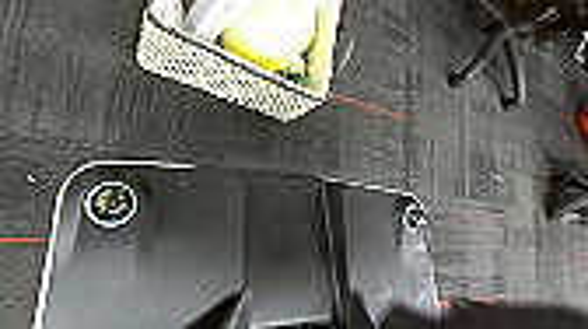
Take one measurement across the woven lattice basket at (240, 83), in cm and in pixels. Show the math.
Real size ≈ 36.7 cm
Edges: (141, 37), (303, 112)
Apparent size = √((303 - 141)² + (112 - 37)²) = 179 px
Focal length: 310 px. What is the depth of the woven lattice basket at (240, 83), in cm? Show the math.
Distance from the camera = focal length × real size / apparent size = 310 × 36.7 / 179 = 63.6 cm
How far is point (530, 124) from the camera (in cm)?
155.4
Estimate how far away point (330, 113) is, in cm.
92.3
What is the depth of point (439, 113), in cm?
118.6
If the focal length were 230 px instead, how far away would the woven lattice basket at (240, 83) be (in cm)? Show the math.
Distance from the camera = focal length × real size / apparent size = 230 × 36.7 / 179 = 47.2 cm
